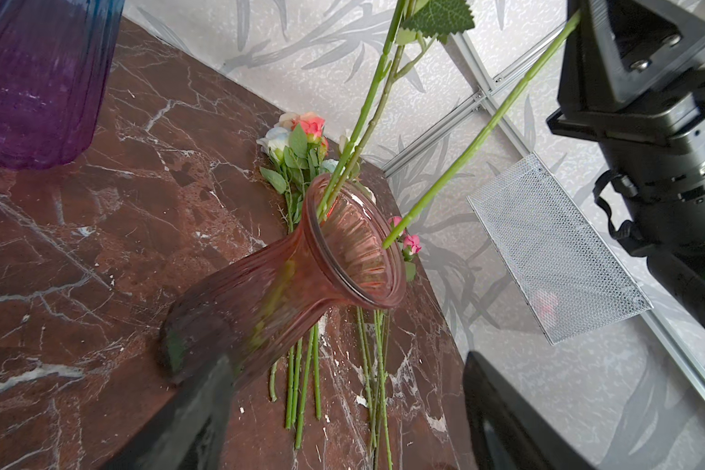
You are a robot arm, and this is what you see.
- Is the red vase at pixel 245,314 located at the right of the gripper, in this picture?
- No
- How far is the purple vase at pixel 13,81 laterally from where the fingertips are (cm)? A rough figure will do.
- 24cm to the left
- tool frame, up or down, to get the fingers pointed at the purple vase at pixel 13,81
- Up
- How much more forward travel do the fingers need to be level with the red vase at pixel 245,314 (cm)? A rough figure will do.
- 11cm
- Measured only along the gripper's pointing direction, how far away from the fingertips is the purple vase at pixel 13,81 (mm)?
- 174mm
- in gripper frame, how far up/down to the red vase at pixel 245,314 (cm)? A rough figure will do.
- 9cm down
